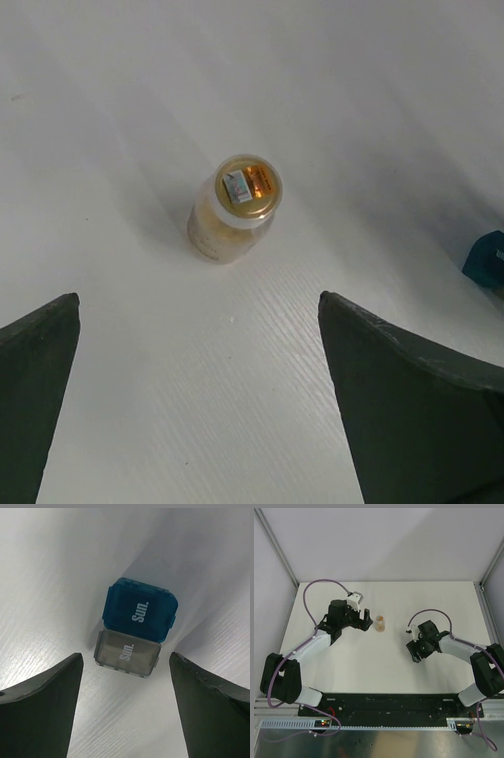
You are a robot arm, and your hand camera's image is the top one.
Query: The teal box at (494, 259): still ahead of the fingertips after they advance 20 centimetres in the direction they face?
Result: No.
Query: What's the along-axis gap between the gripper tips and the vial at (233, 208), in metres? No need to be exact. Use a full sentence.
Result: Counting only the direction the gripper points, the vial at (233, 208) is ahead of the jaw tips by 0.08 metres.
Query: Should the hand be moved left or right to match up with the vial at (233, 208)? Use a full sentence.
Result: To reach the vial at (233, 208), the hand has to go right.
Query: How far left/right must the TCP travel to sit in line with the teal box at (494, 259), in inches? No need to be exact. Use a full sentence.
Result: Taken left-right from the claw, the teal box at (494, 259) is located 9 inches to the right.
